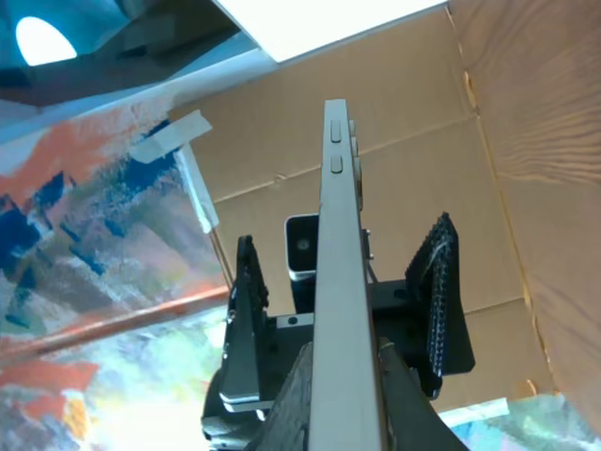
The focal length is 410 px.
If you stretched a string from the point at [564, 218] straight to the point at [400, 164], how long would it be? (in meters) 0.34 m
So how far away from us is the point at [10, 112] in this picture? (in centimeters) 91 cm
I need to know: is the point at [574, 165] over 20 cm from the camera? Yep
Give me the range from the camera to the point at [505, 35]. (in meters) 0.52 m
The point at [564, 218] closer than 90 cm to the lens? Yep
